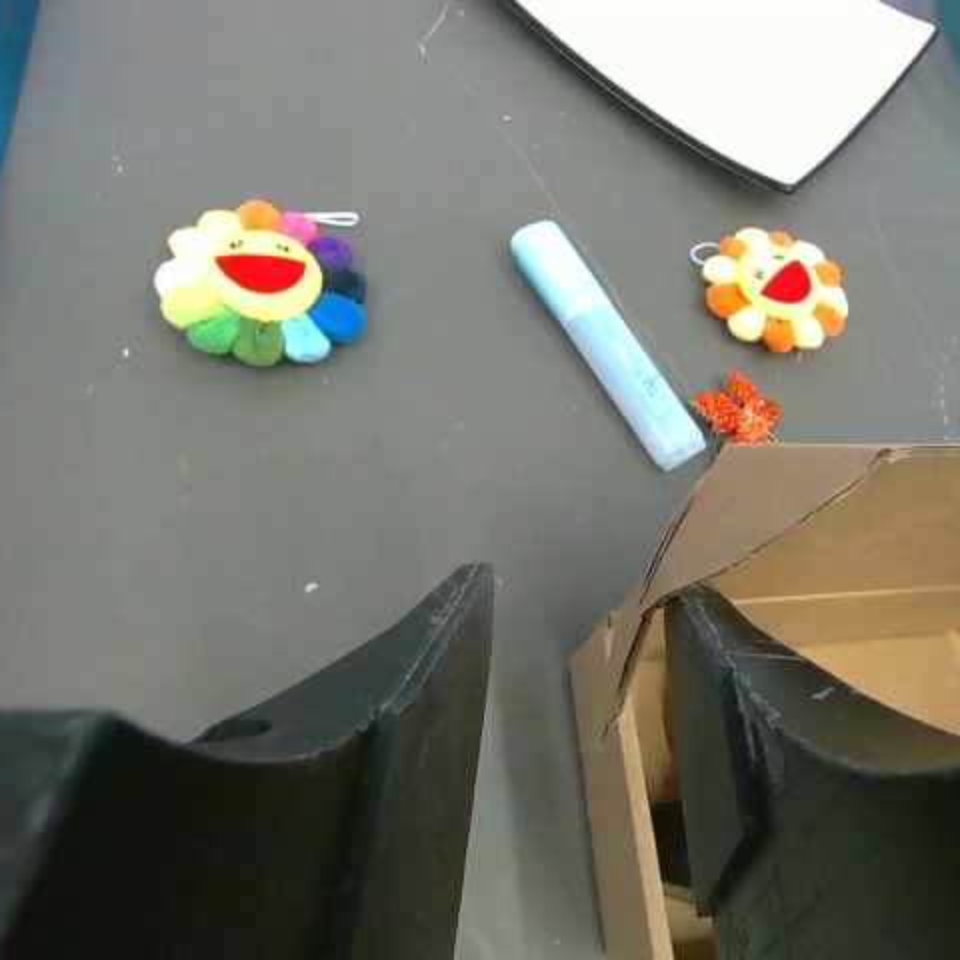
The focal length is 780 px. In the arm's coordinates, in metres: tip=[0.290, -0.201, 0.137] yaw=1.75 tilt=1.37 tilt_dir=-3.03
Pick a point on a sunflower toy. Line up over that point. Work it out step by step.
Sunflower toy: at (265, 291)
Going straight down, the gripper lands at: (464, 711)
Gap right in the image ≈ -0.084 m
Gap up in the image ≈ 0.133 m
Image right, in the arm's axes = (cos(yaw), sin(yaw)) = (cos(1.75), sin(1.75)) = (-0.178, 0.984)
Image up, in the arm's axes = (-sin(yaw), cos(yaw)) = (-0.984, -0.178)
Move = gap right * image right + gap up * image up = -0.084 * (-0.178, 0.984) + 0.133 * (-0.984, -0.178) = (-0.116, -0.106) m
Goal = tip + move = (0.290, -0.201) + (-0.116, -0.106) = (0.174, -0.307) m
Length of the move = sqrt((-0.116)^2 + (-0.106)^2) = 0.157 m
Lined up before the move (within 0.02 m)? 0.157 >= 0.02, so no
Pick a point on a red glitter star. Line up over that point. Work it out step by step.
Red glitter star: at (735, 411)
Going straight down, the gripper lands at: (464, 711)
Gap right in the image ≈ 0.103 m
Gap up in the image ≈ 0.125 m
Image right, in the arm's axes = (cos(yaw), sin(yaw)) = (cos(1.75), sin(1.75)) = (-0.178, 0.984)
Image up, in the arm's axes = (-sin(yaw), cos(yaw)) = (-0.984, -0.178)
Move = gap right * image right + gap up * image up = 0.103 * (-0.178, 0.984) + 0.125 * (-0.984, -0.178) = (-0.141, 0.079) m
Goal = tip + move = (0.290, -0.201) + (-0.141, 0.079) = (0.149, -0.122) m
Length of the move = sqrt((-0.141)^2 + 0.079^2) = 0.162 m
Lined up before the move (within 0.02 m)? 0.162 >= 0.02, so no
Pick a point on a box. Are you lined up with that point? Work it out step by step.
Box: at (957, 581)
Going straight down, the gripper lands at: (464, 711)
Gap right in the image ≈ 0.136 m
Gap up in the image ≈ 0.030 m
Image right, in the arm's axes = (cos(yaw), sin(yaw)) = (cos(1.75), sin(1.75)) = (-0.178, 0.984)
Image up, in the arm's axes = (-sin(yaw), cos(yaw)) = (-0.984, -0.178)
Move = gap right * image right + gap up * image up = 0.136 * (-0.178, 0.984) + 0.030 * (-0.984, -0.178) = (-0.054, 0.128) m
Goal = tip + move = (0.290, -0.201) + (-0.054, 0.128) = (0.236, -0.073) m
Length of the move = sqrt((-0.054)^2 + 0.128^2) = 0.139 m
Lined up (within 0.02 m)? 0.139 >= 0.02, so no
